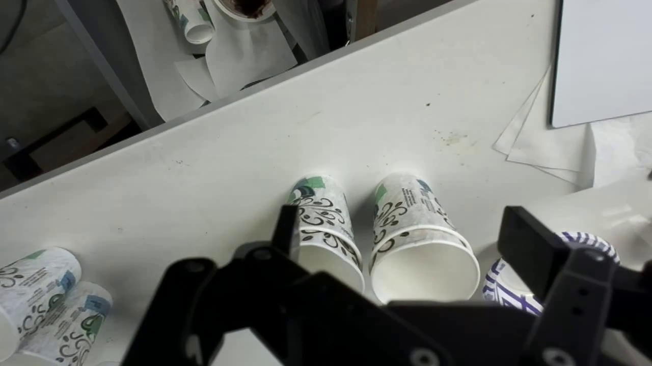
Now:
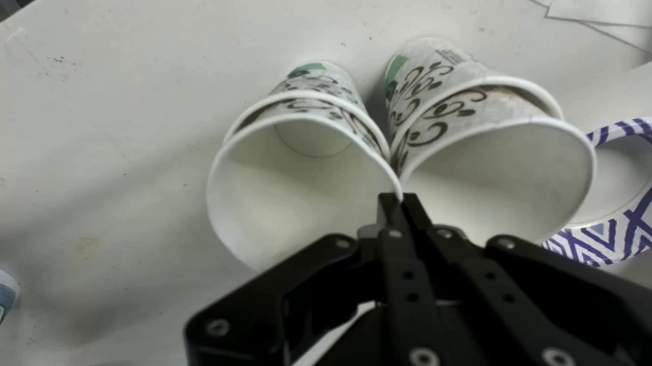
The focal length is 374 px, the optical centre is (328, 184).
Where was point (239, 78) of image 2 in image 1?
[295, 180]
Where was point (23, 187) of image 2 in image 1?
[134, 235]
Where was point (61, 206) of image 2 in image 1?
[157, 249]
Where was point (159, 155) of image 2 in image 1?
[232, 222]
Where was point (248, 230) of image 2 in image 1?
hidden
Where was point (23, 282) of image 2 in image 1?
[115, 298]
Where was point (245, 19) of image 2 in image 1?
[305, 148]
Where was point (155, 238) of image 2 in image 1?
hidden
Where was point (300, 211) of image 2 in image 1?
hidden
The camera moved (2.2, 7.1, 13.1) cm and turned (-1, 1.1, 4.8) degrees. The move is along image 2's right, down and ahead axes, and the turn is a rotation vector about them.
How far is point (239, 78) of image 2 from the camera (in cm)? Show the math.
Same point in image 1: (295, 180)
Lens distortion: small
With the camera's turn undone = (295, 180) rotated by (1, -1.1, -4.8) degrees = (287, 177)
Shift in y = 177 − 78 = 99 px
Pixels from centre = 177 − 184 = -7 px
Depth = (focal length × move down − pixels from centre × move ahead) / shift = (374 × 7.1 − (-7) × 13.1) / 99 = (2655.4 − (-91.7)) / 99 = 2747.1 / 99 = 27.7 cm
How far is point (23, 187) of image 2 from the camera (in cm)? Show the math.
Same point in image 1: (134, 235)
Lens distortion: small
With the camera's turn undone = (134, 235) rotated by (1, -1.1, -4.8) degrees = (130, 245)
Shift in x = 130 − 23 = 107 px
Pixels from centre = 130 − 328 = -198 px
Depth = (focal length × move right − pixels from centre × move ahead) / shift = (374 × 2.2 − (-198) × 13.1) / 107 = (822.8 − (-2593.8)) / 107 = 3416.6 / 107 = 31.9 cm
